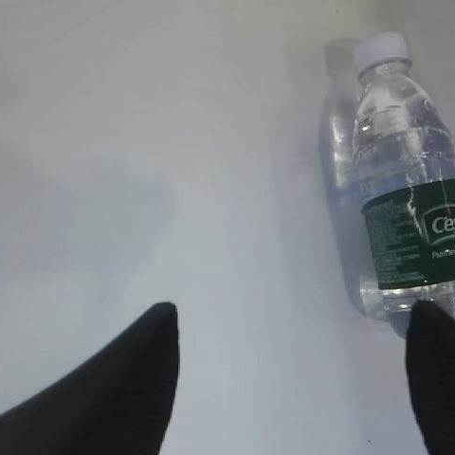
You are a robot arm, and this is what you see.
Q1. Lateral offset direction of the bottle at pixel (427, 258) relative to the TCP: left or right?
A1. right

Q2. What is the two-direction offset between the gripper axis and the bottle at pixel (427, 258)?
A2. 74 mm to the right; 39 mm down

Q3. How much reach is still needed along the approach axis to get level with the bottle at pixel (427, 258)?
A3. about 122 mm

